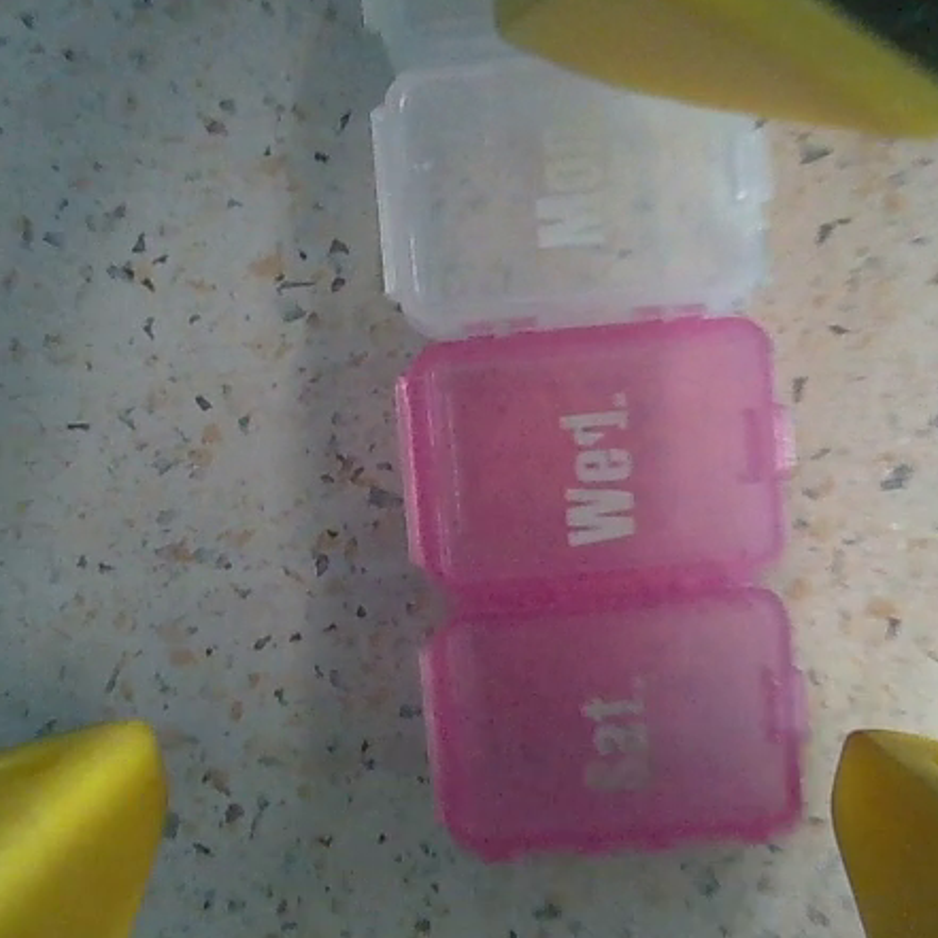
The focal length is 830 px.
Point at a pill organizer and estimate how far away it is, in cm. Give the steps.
Location: (596, 449)
Edges: (398, 413), (771, 384)
Size in the image = sqrt((771 - 398)**2 + (413 - 384)**2) = 374 px
True size ~ 4.1 cm
Distance = focal length * true size / size in the image = 830 * 4.1 / 374 = 9.1 cm
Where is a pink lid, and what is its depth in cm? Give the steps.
Location: (639, 724)
Edges: (431, 745), (803, 710)
Size in the image = sqrt((803 - 431)**2 + (745 - 710)**2) = 374 px
True size ~ 4.3 cm
Distance = focal length * true size / size in the image = 830 * 4.3 / 374 = 9.5 cm
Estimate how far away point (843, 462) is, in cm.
10.9
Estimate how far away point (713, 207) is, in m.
0.094
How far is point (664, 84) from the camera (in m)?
0.073
